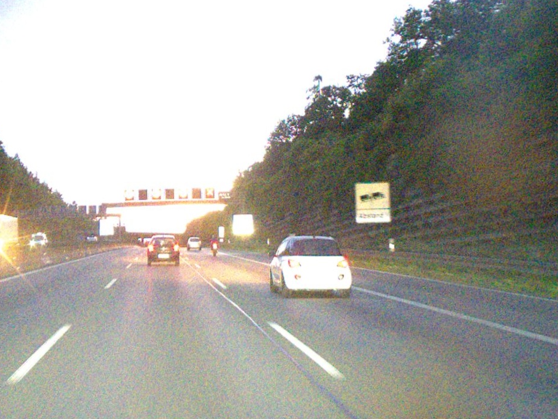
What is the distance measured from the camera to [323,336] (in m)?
14.6

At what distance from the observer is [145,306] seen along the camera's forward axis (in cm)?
2002

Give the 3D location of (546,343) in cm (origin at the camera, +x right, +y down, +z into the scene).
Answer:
(369, 178, 1383)

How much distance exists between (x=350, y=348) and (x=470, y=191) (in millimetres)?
34504

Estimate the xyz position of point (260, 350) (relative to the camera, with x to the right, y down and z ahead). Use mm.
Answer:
(-241, 1742, 12518)

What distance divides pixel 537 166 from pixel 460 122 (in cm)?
1353

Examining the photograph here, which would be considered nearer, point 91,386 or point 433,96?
point 91,386

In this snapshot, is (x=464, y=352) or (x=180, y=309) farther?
(x=180, y=309)

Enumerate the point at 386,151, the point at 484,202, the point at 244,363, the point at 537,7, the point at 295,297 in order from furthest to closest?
the point at 386,151, the point at 484,202, the point at 537,7, the point at 295,297, the point at 244,363

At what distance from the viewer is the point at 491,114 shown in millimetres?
46810

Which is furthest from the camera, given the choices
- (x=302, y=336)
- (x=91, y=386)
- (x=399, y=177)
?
(x=399, y=177)

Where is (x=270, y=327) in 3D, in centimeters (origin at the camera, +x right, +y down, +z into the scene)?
(-14, 183, 1568)

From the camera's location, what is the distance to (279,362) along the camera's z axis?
454 inches

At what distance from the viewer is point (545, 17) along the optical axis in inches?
1577

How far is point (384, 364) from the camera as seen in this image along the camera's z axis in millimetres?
11480

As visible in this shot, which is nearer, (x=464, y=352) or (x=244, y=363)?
(x=244, y=363)

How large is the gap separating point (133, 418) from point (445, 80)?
51.9m

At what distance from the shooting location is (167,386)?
31.6 feet

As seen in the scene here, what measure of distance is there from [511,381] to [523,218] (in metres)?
31.3

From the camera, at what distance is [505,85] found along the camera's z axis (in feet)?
152

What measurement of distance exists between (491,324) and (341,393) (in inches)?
320

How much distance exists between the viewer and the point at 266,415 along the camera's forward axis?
8175 millimetres

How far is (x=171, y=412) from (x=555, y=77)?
3375 centimetres
